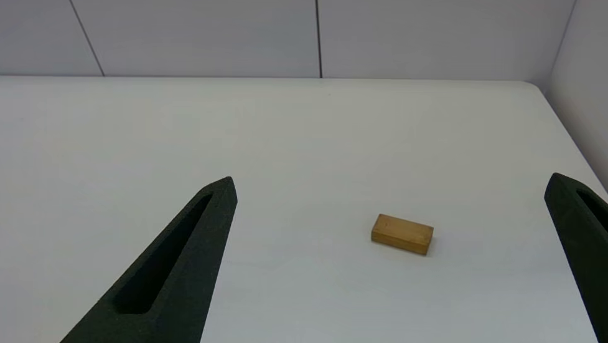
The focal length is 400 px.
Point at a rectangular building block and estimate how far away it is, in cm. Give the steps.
Pixel: (405, 234)
Endpoints: (373, 226), (430, 241)
Size in pixels = √((430 - 373)² + (241 - 226)²) = 59 px
Real size ≈ 5.4 cm
Depth = focal length × real size / size in pixels = 400 × 5.4 / 59 = 36.6 cm
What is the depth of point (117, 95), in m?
0.631
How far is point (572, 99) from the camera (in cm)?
57.8
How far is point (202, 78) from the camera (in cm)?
67.3
